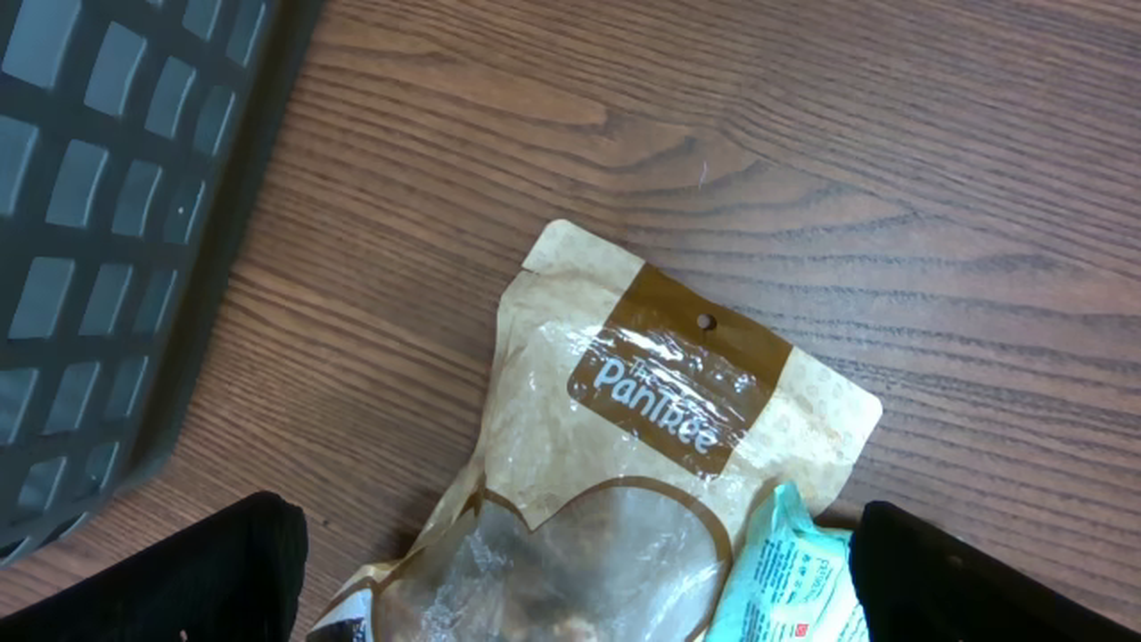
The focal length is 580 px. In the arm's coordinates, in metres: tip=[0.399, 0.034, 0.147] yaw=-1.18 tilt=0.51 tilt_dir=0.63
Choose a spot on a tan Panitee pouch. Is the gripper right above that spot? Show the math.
Tan Panitee pouch: pixel (664, 411)
Where the gripper would land: (613, 424)
Offset right in the picture: about 0.019 m
Offset up in the picture: about 0.005 m
Picture right, in the arm's axes = (cos(yaw), sin(yaw)) = (cos(-1.18), sin(-1.18)) = (0.381, -0.925)
Picture up, in the arm's axes = (-sin(yaw), cos(yaw)) = (0.925, 0.381)
Move = offset right * picture right + offset up * picture up = 0.019 * (0.381, -0.925) + 0.005 * (0.925, 0.381) = (0.012, -0.016) m
New position = tip + move = (0.399, 0.034) + (0.012, -0.016) = (0.411, 0.018) m
Distance to move = sqrt(0.012^2 + (-0.016)^2) = 0.02000 m
Lined up (within 0.02 m)? 0.02000 >= 0.02, so no
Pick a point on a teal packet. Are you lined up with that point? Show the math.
Teal packet: pixel (790, 600)
Where the gripper would land: (613, 424)
Offset right in the picture: about 0.064 m
Offset up in the picture: about -0.060 m
Picture right, in the arm's axes = (cos(yaw), sin(yaw)) = (cos(-1.18), sin(-1.18)) = (0.381, -0.925)
Picture up, in the arm's axes = (-sin(yaw), cos(yaw)) = (0.925, 0.381)
Move = offset right * picture right + offset up * picture up = 0.064 * (0.381, -0.925) + (-0.060) * (0.925, 0.381) = (-0.031, -0.082) m
New position = tip + move = (0.399, 0.034) + (-0.031, -0.082) = (0.368, -0.048) m
Distance to move = sqrt((-0.031)^2 + (-0.082)^2) = 0.088 m
Lined up (within 0.02 m)? 0.088 >= 0.02, so no
